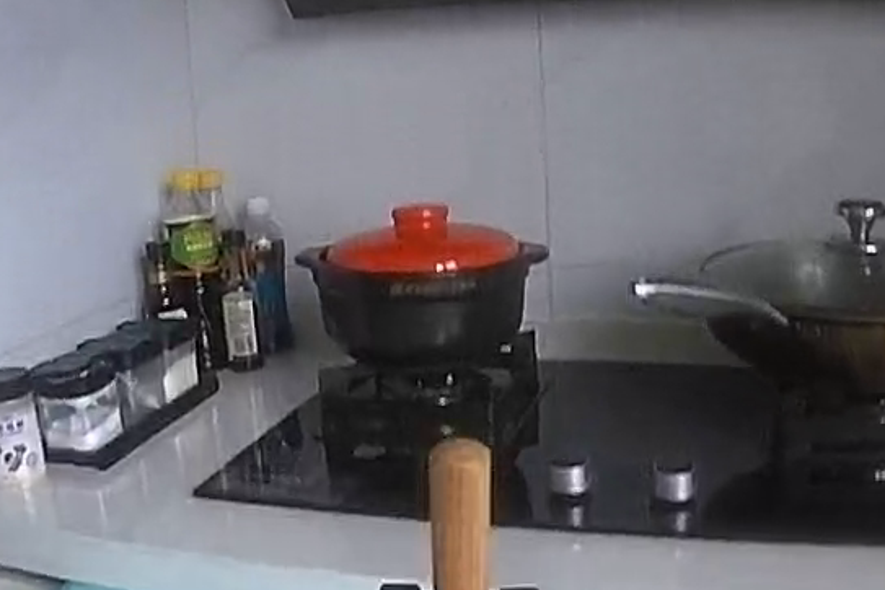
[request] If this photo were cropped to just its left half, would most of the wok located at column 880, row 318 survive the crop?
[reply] No
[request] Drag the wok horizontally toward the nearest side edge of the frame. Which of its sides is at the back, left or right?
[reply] Left
